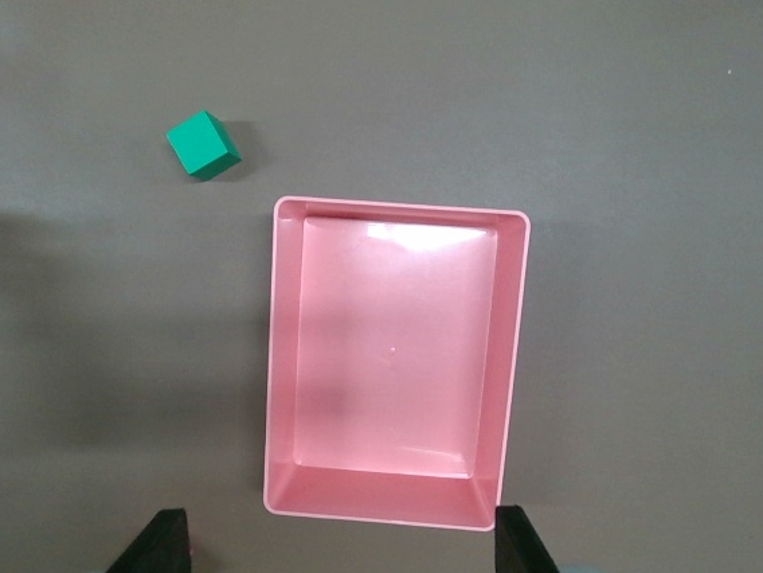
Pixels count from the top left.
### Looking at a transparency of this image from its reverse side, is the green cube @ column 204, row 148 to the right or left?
Right.

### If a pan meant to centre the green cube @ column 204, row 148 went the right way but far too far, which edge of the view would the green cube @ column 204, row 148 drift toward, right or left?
Right.

